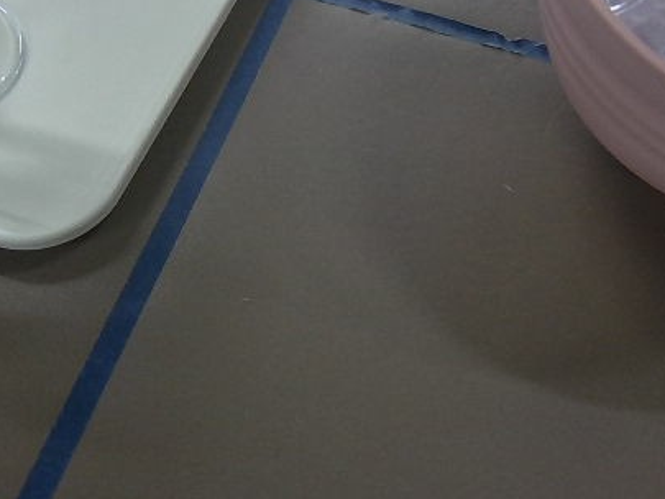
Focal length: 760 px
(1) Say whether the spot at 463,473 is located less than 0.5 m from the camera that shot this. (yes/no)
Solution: yes
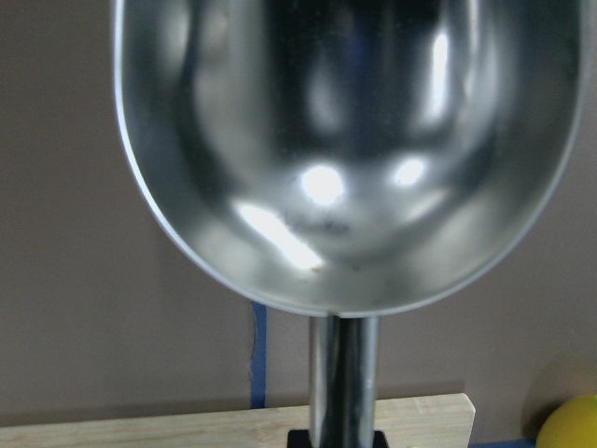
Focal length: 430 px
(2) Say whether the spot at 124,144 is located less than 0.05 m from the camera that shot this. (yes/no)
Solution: no
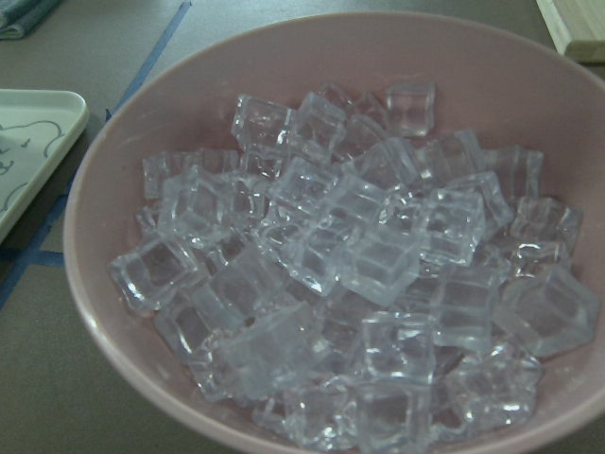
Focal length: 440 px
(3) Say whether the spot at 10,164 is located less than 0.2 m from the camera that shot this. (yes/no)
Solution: no
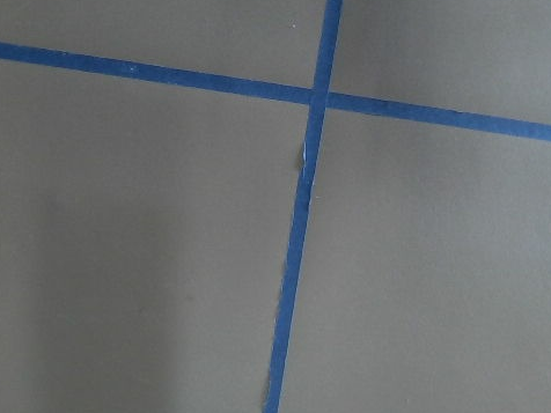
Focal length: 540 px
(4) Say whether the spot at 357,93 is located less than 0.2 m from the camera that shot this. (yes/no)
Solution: no
